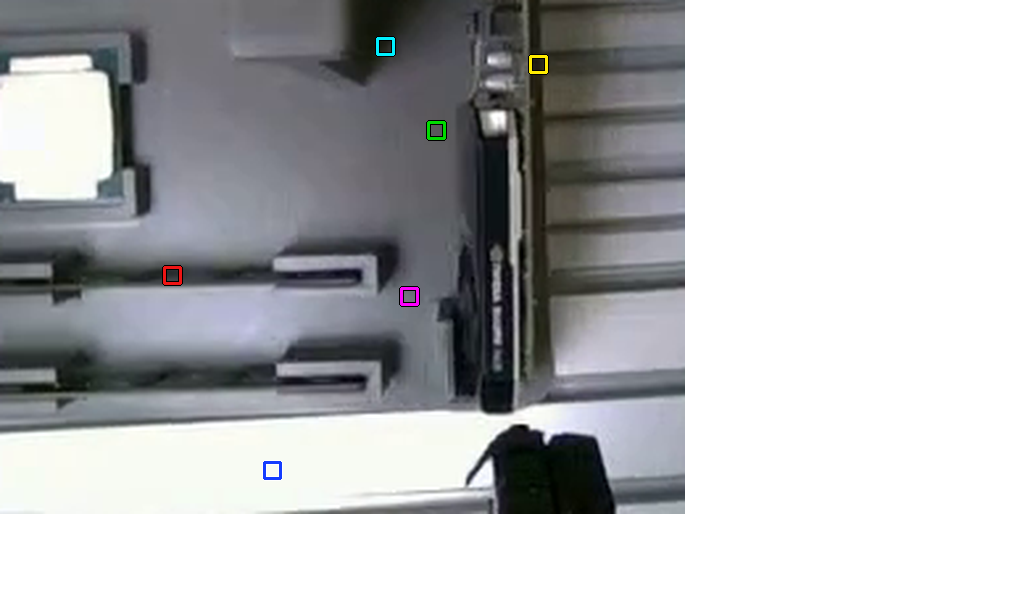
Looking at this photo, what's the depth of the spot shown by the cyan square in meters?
0.363 metres.
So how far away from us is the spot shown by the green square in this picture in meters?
0.363 metres.
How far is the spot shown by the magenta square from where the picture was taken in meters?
0.370 metres.
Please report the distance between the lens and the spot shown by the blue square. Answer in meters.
0.392 metres.
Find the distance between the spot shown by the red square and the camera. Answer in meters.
0.378 metres.
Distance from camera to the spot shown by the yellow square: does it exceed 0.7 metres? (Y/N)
N.
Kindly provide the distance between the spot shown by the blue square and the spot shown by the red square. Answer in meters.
0.080 metres.
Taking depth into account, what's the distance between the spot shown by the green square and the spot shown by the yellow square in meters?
0.043 metres.
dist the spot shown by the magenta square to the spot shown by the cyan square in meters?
0.089 metres.
